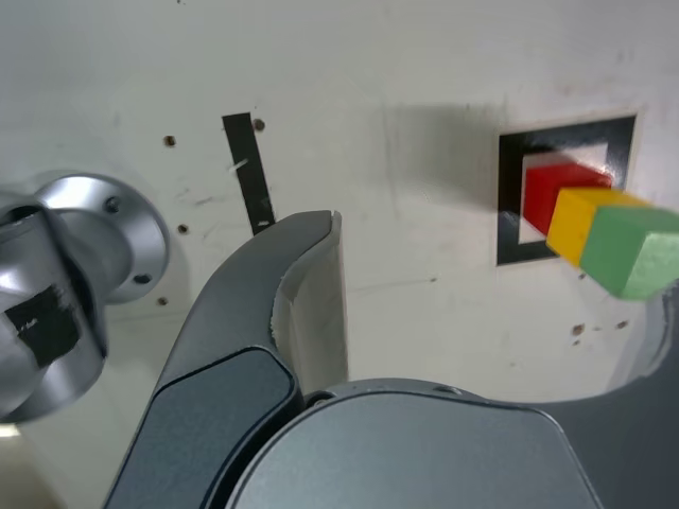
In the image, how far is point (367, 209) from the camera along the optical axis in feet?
1.039

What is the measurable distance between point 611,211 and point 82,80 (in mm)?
336

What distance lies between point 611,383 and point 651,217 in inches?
10.15

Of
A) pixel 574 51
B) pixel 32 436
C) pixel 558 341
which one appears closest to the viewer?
pixel 574 51

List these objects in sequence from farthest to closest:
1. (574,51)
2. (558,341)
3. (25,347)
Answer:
1. (558,341)
2. (574,51)
3. (25,347)

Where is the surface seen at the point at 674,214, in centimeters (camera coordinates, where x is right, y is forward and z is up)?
(17.8, 21.6, 2.1)

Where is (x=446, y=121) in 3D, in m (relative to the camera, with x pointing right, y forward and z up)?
(0.077, 0.290, 0.094)

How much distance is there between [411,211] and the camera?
31.8 cm

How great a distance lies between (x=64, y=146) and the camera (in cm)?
29.1

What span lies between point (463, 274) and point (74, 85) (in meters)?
0.316

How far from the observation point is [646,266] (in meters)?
0.204

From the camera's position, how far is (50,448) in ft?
1.378

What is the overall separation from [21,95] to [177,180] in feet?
0.368

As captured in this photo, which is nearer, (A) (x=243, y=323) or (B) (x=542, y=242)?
(A) (x=243, y=323)

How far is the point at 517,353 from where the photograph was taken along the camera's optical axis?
0.380m

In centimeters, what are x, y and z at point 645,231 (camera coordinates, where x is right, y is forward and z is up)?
(14.9, 19.8, 1.1)

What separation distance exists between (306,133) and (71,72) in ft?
0.522

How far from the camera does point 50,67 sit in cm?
27.0

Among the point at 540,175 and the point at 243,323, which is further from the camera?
the point at 540,175

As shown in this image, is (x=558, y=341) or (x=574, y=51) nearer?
(x=574, y=51)

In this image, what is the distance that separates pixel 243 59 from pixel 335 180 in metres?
0.102

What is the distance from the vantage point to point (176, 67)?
27.1cm

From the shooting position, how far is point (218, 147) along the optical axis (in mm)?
294
